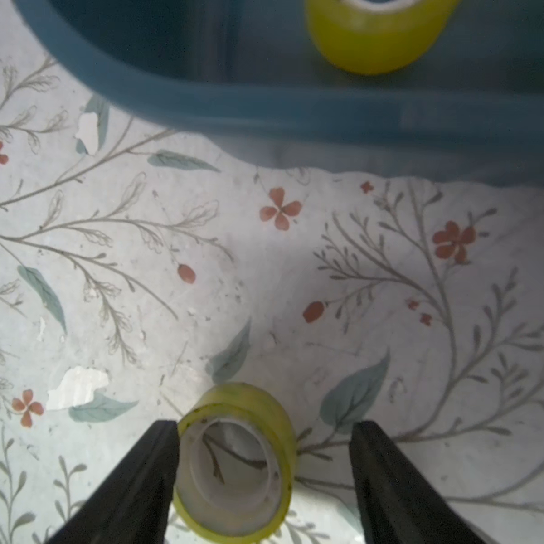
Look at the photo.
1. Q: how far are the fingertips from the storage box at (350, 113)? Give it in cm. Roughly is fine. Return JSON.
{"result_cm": 9}
